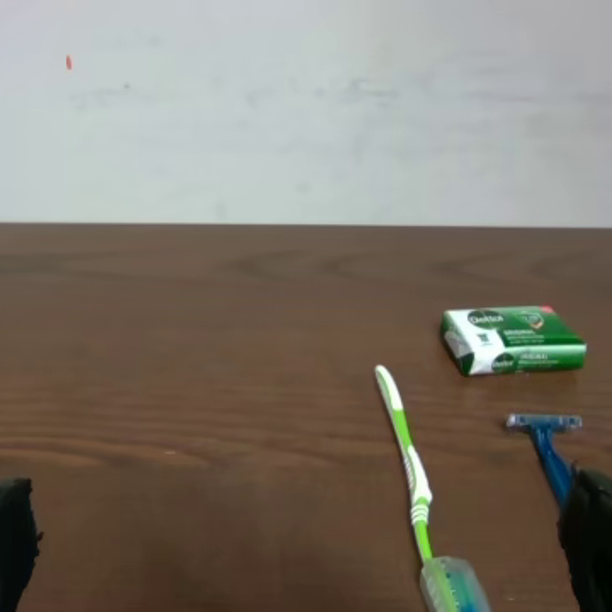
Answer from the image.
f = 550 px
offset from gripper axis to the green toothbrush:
2.9 inches right, 5.8 inches down.
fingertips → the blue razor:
11.5 inches.
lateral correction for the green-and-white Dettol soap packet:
Right.
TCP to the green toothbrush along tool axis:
3.7 inches.
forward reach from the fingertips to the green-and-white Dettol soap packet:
10.5 inches.
